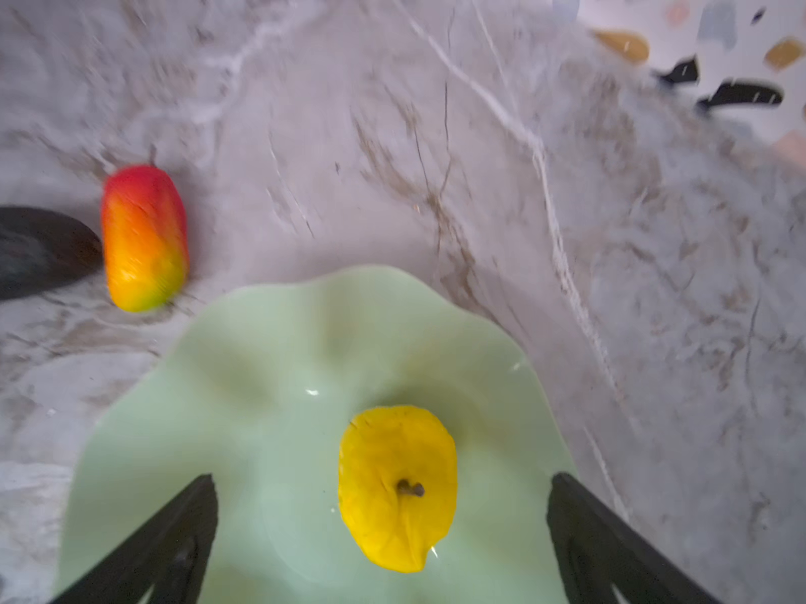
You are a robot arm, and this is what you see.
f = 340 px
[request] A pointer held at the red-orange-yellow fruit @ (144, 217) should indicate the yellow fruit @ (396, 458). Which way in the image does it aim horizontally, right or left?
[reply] Right.
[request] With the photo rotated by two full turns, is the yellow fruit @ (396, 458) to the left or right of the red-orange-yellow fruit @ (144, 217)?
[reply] Right.
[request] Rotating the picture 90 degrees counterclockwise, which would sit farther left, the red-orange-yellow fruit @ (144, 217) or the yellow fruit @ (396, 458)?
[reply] The red-orange-yellow fruit.
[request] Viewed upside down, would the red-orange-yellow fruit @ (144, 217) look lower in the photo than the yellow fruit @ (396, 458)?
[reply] Yes.
